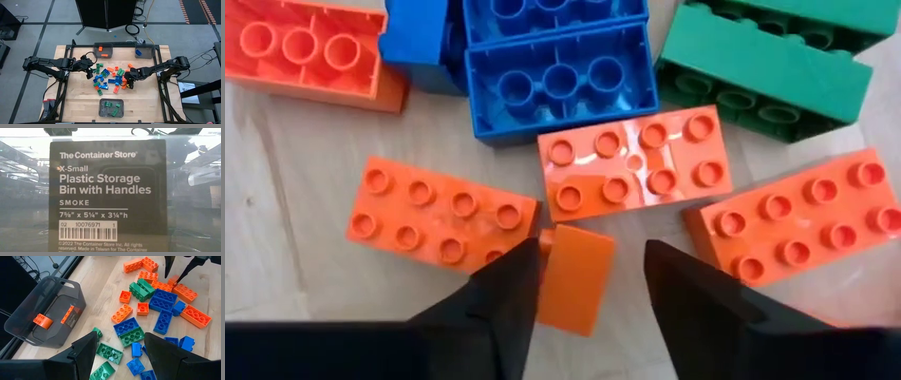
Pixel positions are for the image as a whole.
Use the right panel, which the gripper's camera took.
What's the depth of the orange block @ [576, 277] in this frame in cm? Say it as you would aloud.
Ten centimetres.
